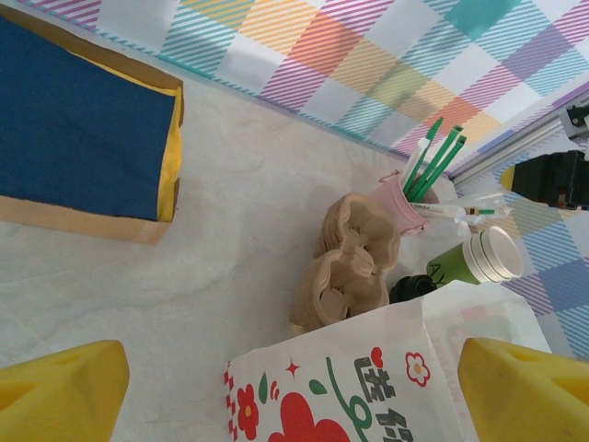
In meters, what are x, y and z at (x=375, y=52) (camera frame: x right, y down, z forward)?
(0.143, -0.281, 0.593)

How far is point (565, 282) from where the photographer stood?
740 millimetres

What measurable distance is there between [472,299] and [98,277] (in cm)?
32.6

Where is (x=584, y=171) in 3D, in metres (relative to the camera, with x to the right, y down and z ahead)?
(0.341, -0.058, 0.413)

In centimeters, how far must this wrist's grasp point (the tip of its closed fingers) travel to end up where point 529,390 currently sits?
5.1

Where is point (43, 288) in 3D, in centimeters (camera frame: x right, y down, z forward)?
(-22.1, 6.0, 32.2)

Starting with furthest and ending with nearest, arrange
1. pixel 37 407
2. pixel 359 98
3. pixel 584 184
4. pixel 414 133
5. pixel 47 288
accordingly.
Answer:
pixel 414 133 → pixel 359 98 → pixel 584 184 → pixel 47 288 → pixel 37 407

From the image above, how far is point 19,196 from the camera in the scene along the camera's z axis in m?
0.291

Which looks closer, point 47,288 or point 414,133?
point 47,288

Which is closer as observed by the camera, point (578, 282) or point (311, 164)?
point (311, 164)

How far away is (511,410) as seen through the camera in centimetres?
7.3

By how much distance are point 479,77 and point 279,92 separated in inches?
14.88

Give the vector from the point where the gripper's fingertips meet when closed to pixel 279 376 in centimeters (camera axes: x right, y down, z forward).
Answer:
(-0.9, 9.0, 20.0)

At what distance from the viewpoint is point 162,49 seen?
1.771 feet

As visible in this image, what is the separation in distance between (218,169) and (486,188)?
72.3 centimetres

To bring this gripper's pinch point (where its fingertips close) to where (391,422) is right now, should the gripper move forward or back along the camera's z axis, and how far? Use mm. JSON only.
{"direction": "forward", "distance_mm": 109}

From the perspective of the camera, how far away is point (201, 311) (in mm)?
396

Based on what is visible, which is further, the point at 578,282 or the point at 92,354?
the point at 578,282

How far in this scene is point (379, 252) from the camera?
50.3cm

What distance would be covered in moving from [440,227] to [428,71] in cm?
32.3

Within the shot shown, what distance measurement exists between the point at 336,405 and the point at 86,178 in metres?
0.306

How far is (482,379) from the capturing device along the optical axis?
8.3cm

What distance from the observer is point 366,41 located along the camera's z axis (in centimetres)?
57.5

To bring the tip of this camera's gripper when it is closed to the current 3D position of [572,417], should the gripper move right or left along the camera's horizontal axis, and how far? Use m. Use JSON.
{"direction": "right", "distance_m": 0.045}

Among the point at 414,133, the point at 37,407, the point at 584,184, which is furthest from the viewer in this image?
the point at 414,133

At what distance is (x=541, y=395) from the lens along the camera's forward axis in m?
0.064

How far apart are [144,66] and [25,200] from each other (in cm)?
22.5
